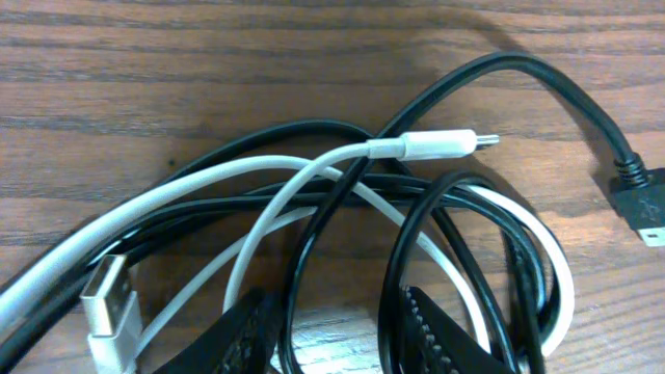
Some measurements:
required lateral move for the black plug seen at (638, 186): right
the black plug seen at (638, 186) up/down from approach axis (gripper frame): up: 2.4 centimeters
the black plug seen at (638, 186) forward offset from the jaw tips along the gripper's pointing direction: 2.9 centimeters
